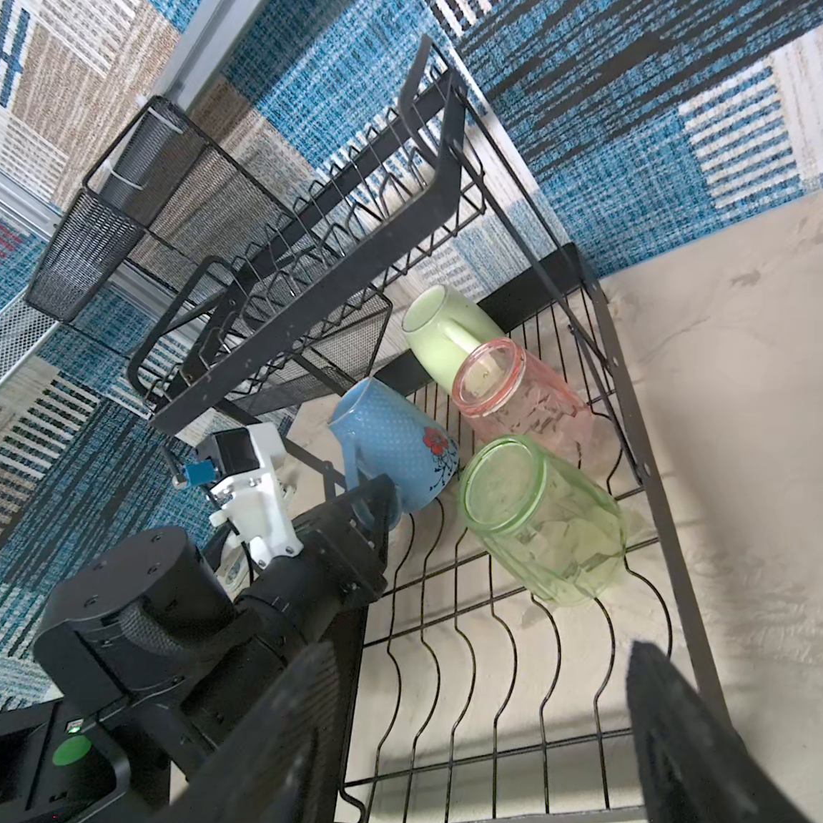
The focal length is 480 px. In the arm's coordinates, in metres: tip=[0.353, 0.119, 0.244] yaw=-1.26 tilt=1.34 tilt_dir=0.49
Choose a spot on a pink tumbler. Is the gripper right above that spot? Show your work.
Pink tumbler: pixel (513, 395)
Spot straight below the gripper: below the picture
Gap right in the picture ≈ -0.061 m
Gap up in the picture ≈ 0.218 m
Picture right, in the arm's axes = (cos(yaw), sin(yaw)) = (cos(-1.26), sin(-1.26)) = (0.306, -0.952)
Picture up, in the arm's axes = (-sin(yaw), cos(yaw)) = (0.952, 0.306)
Move = gap right × picture right + gap up × picture up = -0.061 × (0.306, -0.952) + 0.218 × (0.952, 0.306) = (0.189, 0.125) m
Goal = tip + move = (0.353, 0.119) + (0.189, 0.125) = (0.542, 0.244) m
Length of the move = √(0.189² + 0.125²) = 0.227 m
Lined up (within 0.02 m)? 0.227 ≥ 0.02, so no
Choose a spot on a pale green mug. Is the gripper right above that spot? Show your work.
Pale green mug: pixel (446, 327)
Spot straight below the gripper: below the picture
Gap right in the picture ≈ -0.114 m
Gap up in the picture ≈ 0.321 m
Picture right, in the arm's axes = (cos(yaw), sin(yaw)) = (cos(-1.26), sin(-1.26)) = (0.306, -0.952)
Picture up, in the arm's axes = (-sin(yaw), cos(yaw)) = (0.952, 0.306)
Move = gap right × picture right + gap up × picture up = -0.114 × (0.306, -0.952) + 0.321 × (0.952, 0.306) = (0.271, 0.207) m
Goal = tip + move = (0.353, 0.119) + (0.271, 0.207) = (0.624, 0.326) m
Length of the move = √(0.271² + 0.207²) = 0.341 m
Lined up (within 0.02 m)? 0.341 ≥ 0.02, so no
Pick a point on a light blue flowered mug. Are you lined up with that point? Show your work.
Light blue flowered mug: pixel (394, 443)
Spot straight below the gripper: below the picture
Gap right in the picture ≈ -0.185 m
Gap up in the picture ≈ 0.244 m
Picture right, in the arm's axes = (cos(yaw), sin(yaw)) = (cos(-1.26), sin(-1.26)) = (0.306, -0.952)
Picture up, in the arm's axes = (-sin(yaw), cos(yaw)) = (0.952, 0.306)
Move = gap right × picture right + gap up × picture up = -0.185 × (0.306, -0.952) + 0.244 × (0.952, 0.306) = (0.176, 0.251) m
Goal = tip + move = (0.353, 0.119) + (0.176, 0.251) = (0.529, 0.370) m
Length of the move = √(0.176² + 0.251²) = 0.307 m
Lined up (within 0.02 m)? 0.307 ≥ 0.02, so no
